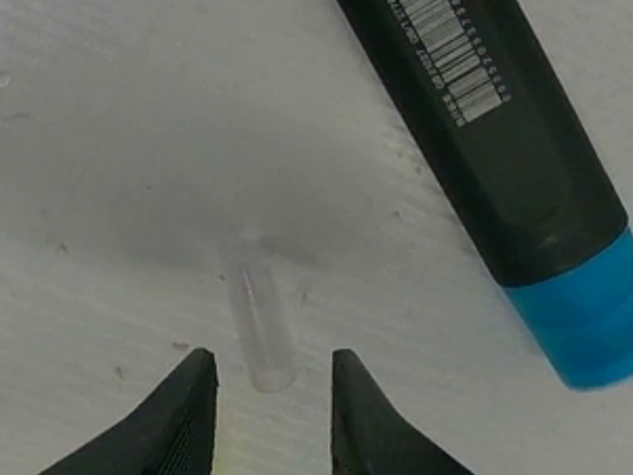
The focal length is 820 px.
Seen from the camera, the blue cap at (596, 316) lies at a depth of 16 cm.
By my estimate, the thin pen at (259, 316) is 18 cm from the camera.
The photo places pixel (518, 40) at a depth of 14 cm.
